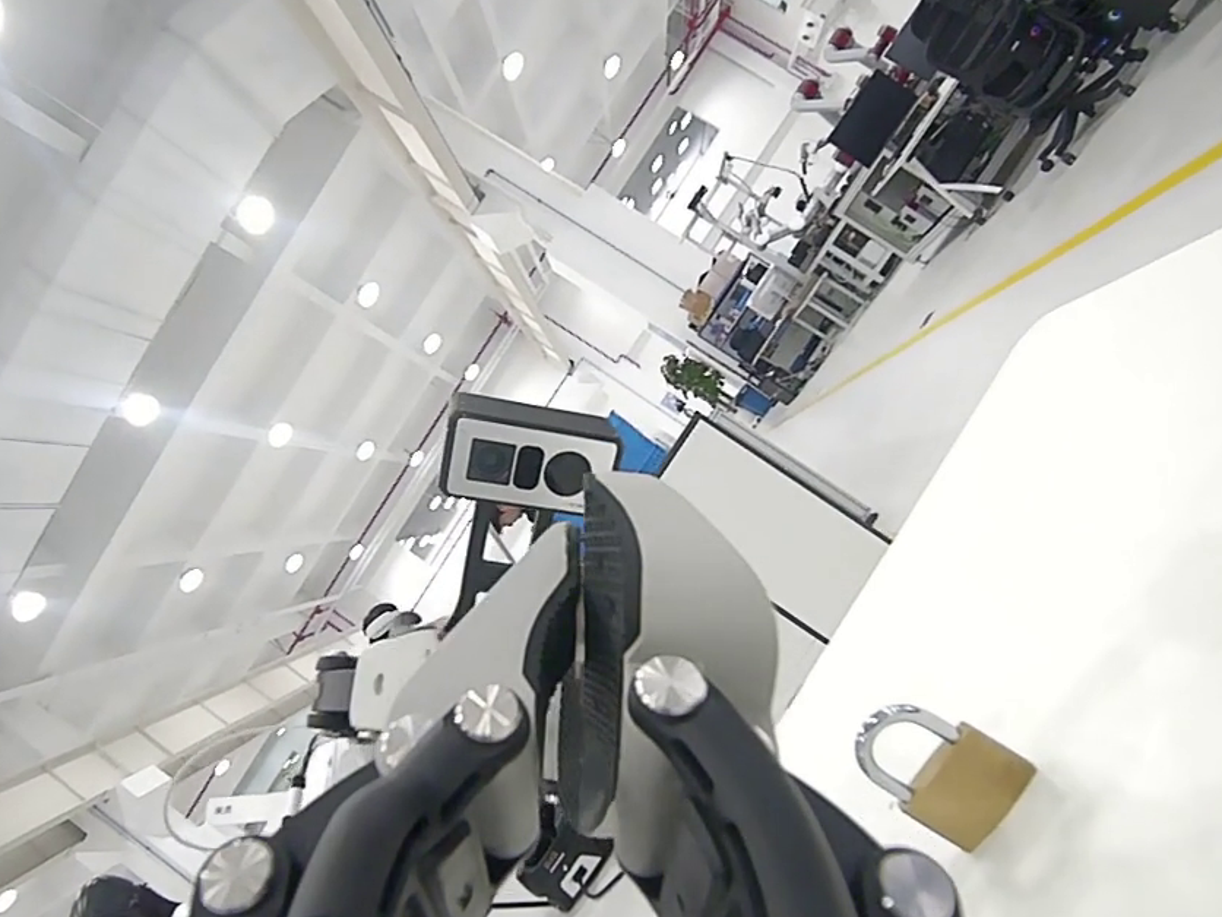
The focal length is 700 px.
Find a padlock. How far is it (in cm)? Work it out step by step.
Position in the image: (968, 783)
Edge pixels: (908, 813), (965, 724)
Apparent span = √((965 − 908)² + (813 − 724)²) = 106 px
True span ≈ 4.2 cm
Distance = focal length × true span / apparent span = 700 × 4.2 / 106 = 27.7 cm
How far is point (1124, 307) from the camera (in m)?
0.41
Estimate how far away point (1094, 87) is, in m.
3.29
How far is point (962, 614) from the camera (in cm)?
38.8
